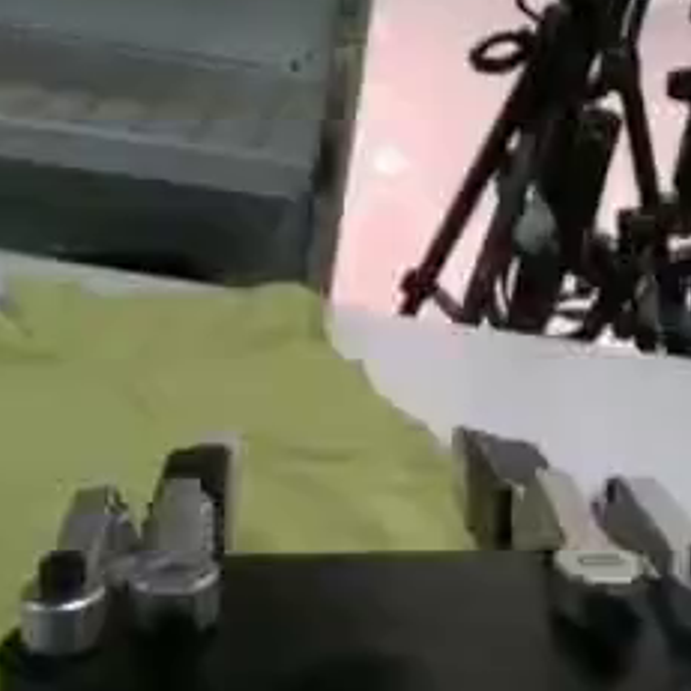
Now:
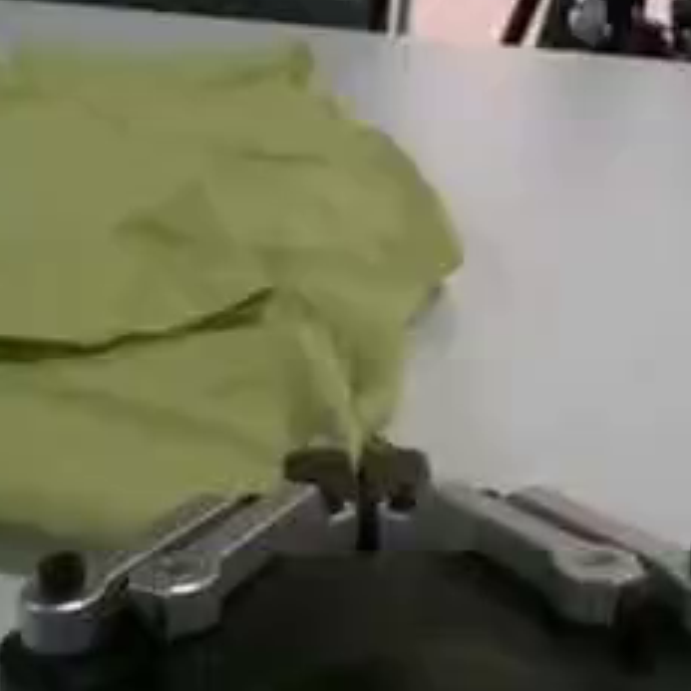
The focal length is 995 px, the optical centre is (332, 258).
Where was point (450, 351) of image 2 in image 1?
out of view
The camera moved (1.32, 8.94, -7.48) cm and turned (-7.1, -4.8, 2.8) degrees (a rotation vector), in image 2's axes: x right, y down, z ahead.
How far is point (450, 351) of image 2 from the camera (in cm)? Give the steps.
Same point in image 1: out of view, so can't triangulate
Depth ≈ 29.6 cm
